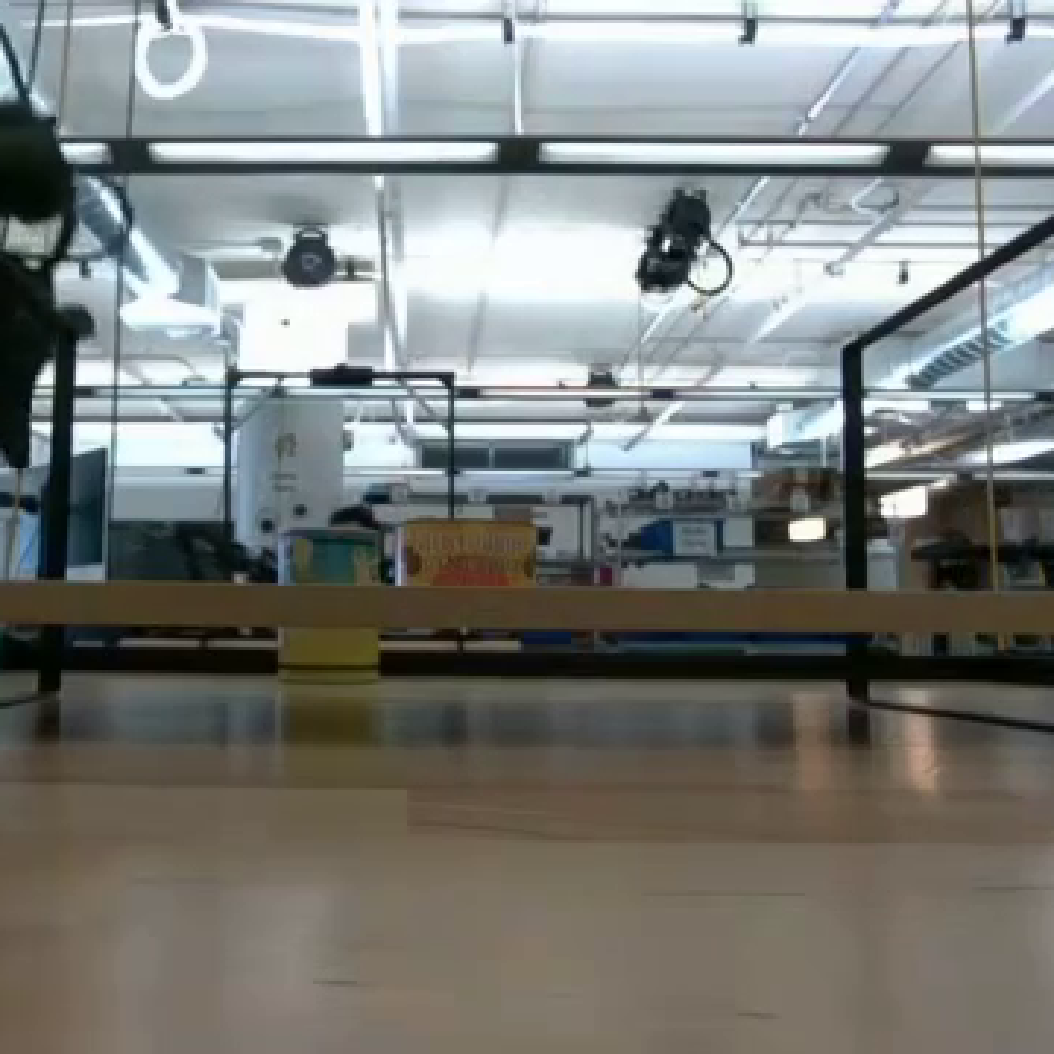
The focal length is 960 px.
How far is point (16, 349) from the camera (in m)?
0.550
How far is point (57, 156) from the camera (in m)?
0.624
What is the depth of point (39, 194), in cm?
62.2
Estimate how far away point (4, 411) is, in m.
0.595
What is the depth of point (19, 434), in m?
0.613
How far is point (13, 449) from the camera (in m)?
0.611
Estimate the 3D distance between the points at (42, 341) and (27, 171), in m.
0.137
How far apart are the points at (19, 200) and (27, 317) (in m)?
0.114
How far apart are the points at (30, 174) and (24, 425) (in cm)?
16.0
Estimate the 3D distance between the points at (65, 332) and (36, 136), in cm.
15.1
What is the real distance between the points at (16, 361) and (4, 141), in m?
0.154
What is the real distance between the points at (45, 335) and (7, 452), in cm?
10.0
